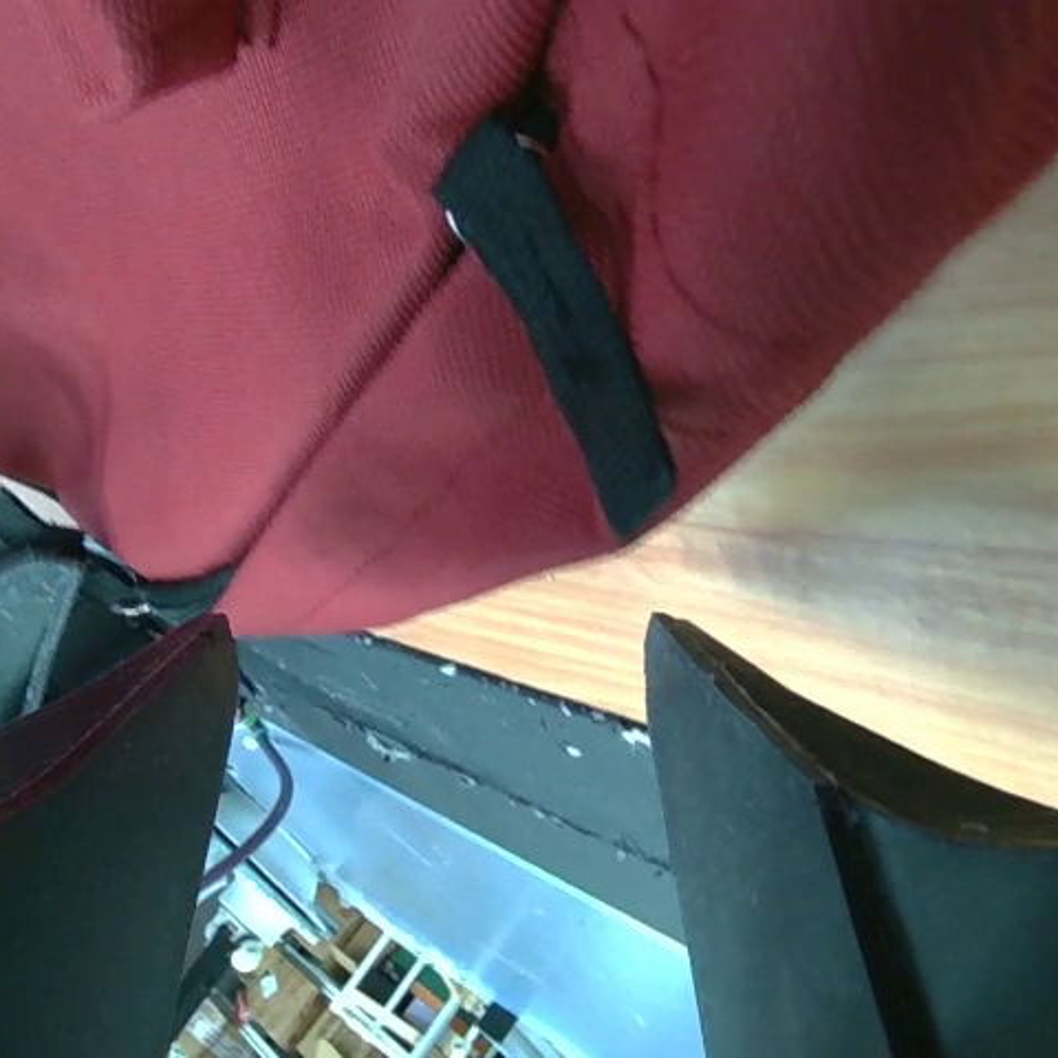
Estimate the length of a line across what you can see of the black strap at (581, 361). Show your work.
Real span: about 4.5 cm
Edge pixels: (467, 140), (659, 510)
Span in pixels = sqrt((659 - 467)^2 + (510 - 140)^2) = 417 px
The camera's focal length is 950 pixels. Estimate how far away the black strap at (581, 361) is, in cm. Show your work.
Distance from the camera = focal length * real span / span in pixels = 950 * 4.5 / 417 = 10.3 cm
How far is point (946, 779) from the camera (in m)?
0.083
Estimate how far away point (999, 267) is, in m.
0.089
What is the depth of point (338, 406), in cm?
13.8
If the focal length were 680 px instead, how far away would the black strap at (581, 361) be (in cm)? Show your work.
Distance from the camera = focal length * real span / span in pixels = 680 * 4.5 / 417 = 7.3 cm
